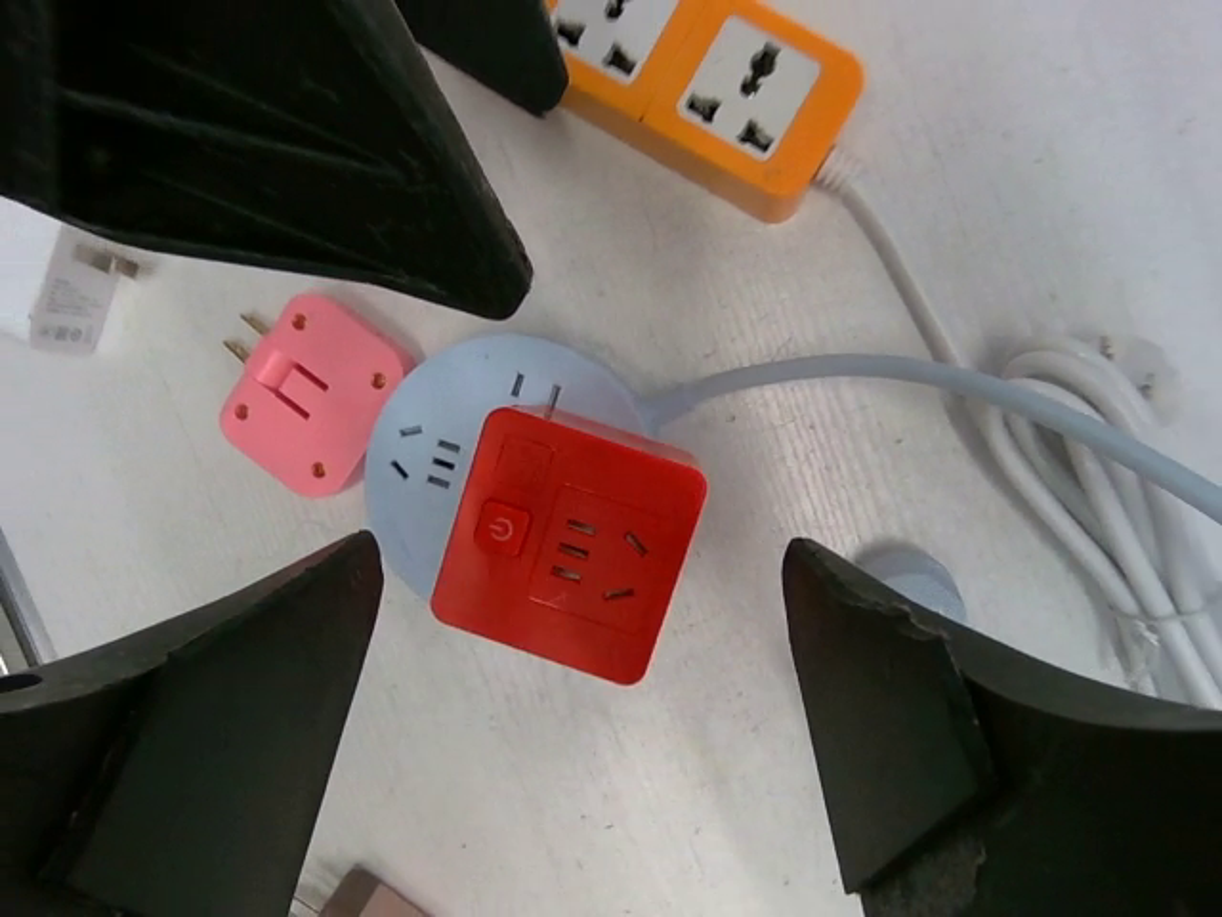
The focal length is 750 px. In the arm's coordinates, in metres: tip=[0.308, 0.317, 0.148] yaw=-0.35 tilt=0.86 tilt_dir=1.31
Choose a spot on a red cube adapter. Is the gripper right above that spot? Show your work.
Red cube adapter: at (579, 511)
Spot straight below the gripper: (602, 531)
Offset right in the picture ≈ -0.005 m
Offset up in the picture ≈ 0.005 m
Picture right, in the arm's axes = (cos(yaw), sin(yaw)) = (cos(-0.35), sin(-0.35)) = (0.939, -0.343)
Picture up, in the arm's axes = (-sin(yaw), cos(yaw)) = (0.343, 0.939)
Move = offset right × picture right + offset up × picture up = -0.005 × (0.939, -0.343) + 0.005 × (0.343, 0.939) = (-0.003, 0.006) m
Target = tip + move = (0.308, 0.317) + (-0.003, 0.006) = (0.305, 0.323) m
Distance to move = √((-0.003)² + 0.006²) = 0.007 m
Lined up (within 0.02 m)? 0.007 < 0.02, so yes
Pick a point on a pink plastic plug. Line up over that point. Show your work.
Pink plastic plug: at (319, 377)
Spot straight below the gripper: (602, 531)
Offset right in the picture ≈ -0.110 m
Offset up in the picture ≈ 0.045 m
Picture right, in the arm's axes = (cos(yaw), sin(yaw)) = (cos(-0.35), sin(-0.35)) = (0.939, -0.343)
Picture up, in the arm's axes = (-sin(yaw), cos(yaw)) = (0.343, 0.939)
Move = offset right × picture right + offset up × picture up = -0.110 × (0.939, -0.343) + 0.045 × (0.343, 0.939) = (-0.088, 0.080) m
Target = tip + move = (0.308, 0.317) + (-0.088, 0.080) = (0.220, 0.397) m
Distance to move = √((-0.088)² + 0.080²) = 0.119 m
Lined up before the move (within 0.02 m)? 0.119 ≥ 0.02, so no
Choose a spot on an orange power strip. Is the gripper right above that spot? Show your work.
Orange power strip: at (732, 94)
Spot straight below the gripper: (602, 531)
Offset right in the picture ≈ 0.034 m
Offset up in the picture ≈ 0.131 m
Picture right, in the arm's axes = (cos(yaw), sin(yaw)) = (cos(-0.35), sin(-0.35)) = (0.939, -0.343)
Picture up, in the arm's axes = (-sin(yaw), cos(yaw)) = (0.343, 0.939)
Move = offset right × picture right + offset up × picture up = 0.034 × (0.939, -0.343) + 0.131 × (0.343, 0.939) = (0.077, 0.111) m
Target = tip + move = (0.308, 0.317) + (0.077, 0.111) = (0.385, 0.428) m
Distance to move = √(0.077² + 0.111²) = 0.135 m
Lined up (within 0.02 m)? 0.135 ≥ 0.02, so no
